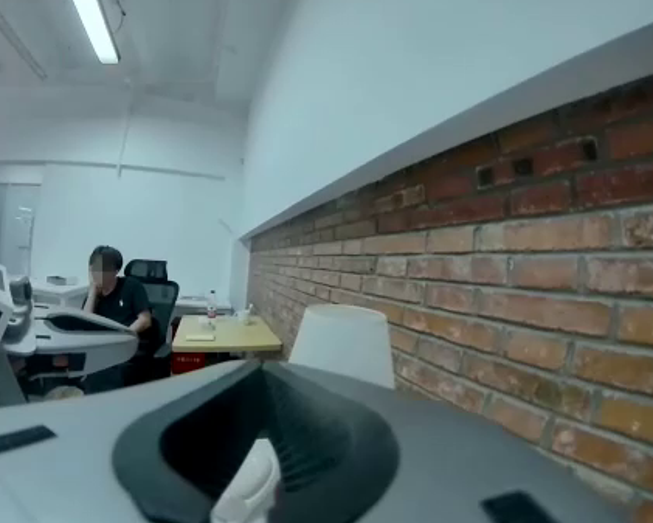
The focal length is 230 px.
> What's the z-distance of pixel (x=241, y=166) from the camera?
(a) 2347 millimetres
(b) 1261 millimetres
(a) 2347 millimetres
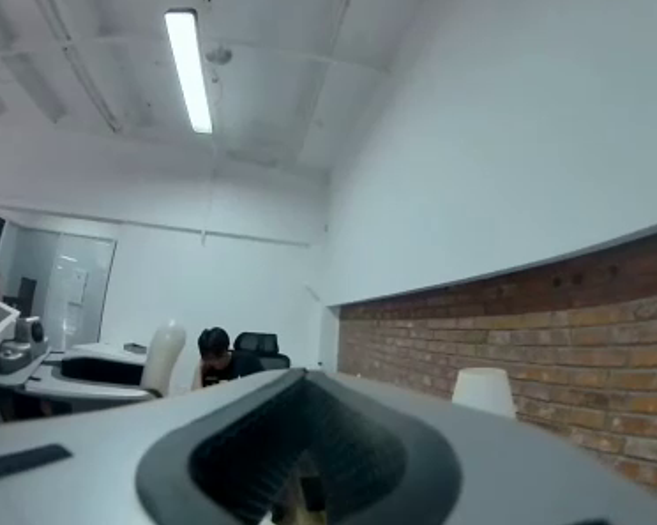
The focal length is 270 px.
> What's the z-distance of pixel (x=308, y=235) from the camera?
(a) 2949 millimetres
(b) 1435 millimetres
(a) 2949 millimetres
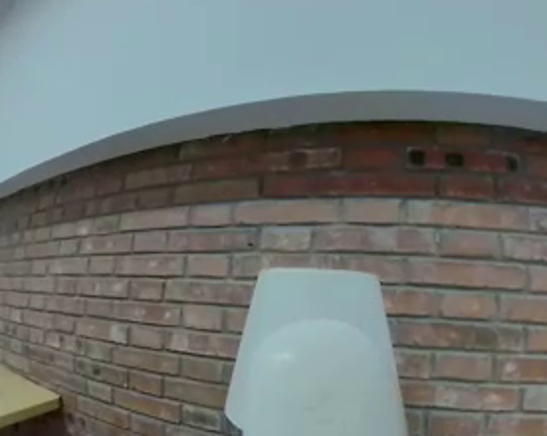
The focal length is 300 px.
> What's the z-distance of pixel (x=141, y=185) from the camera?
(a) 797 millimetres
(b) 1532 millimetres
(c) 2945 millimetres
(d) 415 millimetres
(a) 797 millimetres
